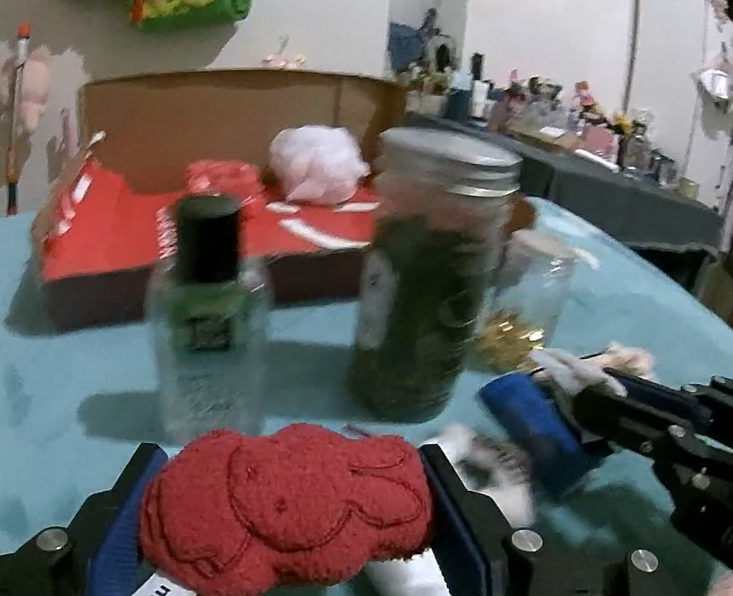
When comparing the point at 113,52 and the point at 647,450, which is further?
the point at 113,52

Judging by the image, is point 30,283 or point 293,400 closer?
point 293,400

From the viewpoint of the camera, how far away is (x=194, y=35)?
99.6 cm

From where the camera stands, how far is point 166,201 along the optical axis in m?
0.42

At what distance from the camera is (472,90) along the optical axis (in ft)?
4.18

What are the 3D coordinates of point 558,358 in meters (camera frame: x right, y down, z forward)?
(0.082, 0.023, 0.170)

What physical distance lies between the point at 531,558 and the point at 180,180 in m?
0.48

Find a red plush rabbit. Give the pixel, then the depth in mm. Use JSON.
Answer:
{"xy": [284, 511], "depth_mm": 77}

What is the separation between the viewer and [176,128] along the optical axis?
41.0 centimetres

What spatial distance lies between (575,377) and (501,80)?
1600mm

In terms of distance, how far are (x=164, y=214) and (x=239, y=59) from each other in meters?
0.94

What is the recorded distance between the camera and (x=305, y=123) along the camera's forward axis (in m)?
0.47

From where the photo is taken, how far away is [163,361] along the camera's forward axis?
0.480 feet

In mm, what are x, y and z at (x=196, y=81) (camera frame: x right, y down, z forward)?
(-167, -233, 396)

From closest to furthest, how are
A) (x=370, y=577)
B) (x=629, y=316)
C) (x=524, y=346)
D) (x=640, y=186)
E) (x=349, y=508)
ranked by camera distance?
(x=349, y=508), (x=370, y=577), (x=524, y=346), (x=629, y=316), (x=640, y=186)

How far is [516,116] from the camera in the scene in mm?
1278

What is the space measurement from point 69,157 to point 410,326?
1200 mm

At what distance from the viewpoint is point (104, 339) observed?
21.8 centimetres
